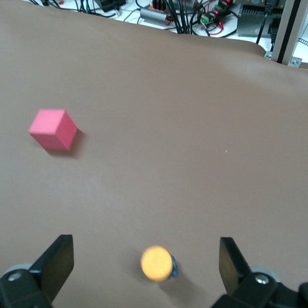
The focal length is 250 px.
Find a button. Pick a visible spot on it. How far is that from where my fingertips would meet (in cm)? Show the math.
Where the fingertips would meet: at (146, 250), depth ≈ 16.4 cm
Button: at (156, 263), depth ≈ 30.3 cm
Forward = object depth − fingertip depth = 30.3 − 16.4 = 13.9 cm
Right of the fingertips ≈ 0.4 cm
Down from the fingertips ≈ 6.8 cm
Distance = √(forward² + right² + down²) = √(13.9² + 0.4² + 6.8²) = 15.5 cm
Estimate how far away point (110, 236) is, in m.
0.41
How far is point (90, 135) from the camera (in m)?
0.53
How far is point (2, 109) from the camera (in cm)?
62.0
